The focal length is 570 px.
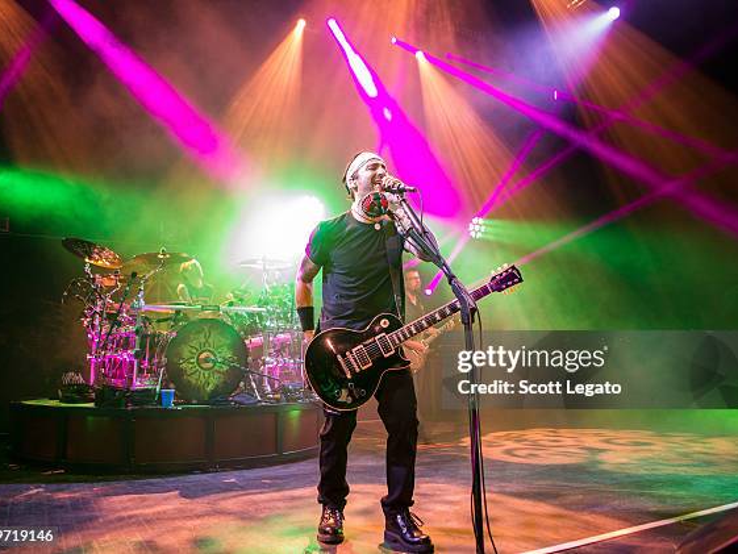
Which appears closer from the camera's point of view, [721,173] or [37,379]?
[37,379]

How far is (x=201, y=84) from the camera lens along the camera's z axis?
955 cm

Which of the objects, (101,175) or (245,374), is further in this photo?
(101,175)

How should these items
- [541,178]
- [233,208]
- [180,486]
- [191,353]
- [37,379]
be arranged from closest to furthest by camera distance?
[180,486] → [191,353] → [37,379] → [233,208] → [541,178]

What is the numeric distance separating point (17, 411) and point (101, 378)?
3.00 feet

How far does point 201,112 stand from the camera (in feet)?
31.8

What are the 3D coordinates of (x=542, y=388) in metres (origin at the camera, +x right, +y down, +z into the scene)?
(3.04, 1.96, 10.02)

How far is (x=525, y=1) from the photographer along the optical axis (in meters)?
10.5

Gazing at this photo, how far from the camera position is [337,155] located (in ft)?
35.9

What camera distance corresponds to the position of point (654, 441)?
8035 millimetres

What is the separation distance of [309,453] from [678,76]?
9599mm

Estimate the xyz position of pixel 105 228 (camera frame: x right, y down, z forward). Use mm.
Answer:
(-4116, -761, 8958)

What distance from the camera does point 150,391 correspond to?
233 inches

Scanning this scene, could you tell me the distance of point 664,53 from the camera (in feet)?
34.4

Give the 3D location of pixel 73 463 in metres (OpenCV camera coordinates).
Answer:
(-2.89, 1.82, 5.59)

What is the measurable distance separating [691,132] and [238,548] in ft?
37.4

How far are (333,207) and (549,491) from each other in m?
7.18

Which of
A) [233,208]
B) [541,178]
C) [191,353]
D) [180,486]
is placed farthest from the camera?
[541,178]

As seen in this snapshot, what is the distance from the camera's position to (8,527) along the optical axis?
3.65m

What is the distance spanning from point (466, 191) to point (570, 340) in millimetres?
3916

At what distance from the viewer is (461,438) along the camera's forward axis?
8.10 m

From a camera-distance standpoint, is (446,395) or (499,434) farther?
(446,395)

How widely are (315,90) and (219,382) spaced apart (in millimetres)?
6380
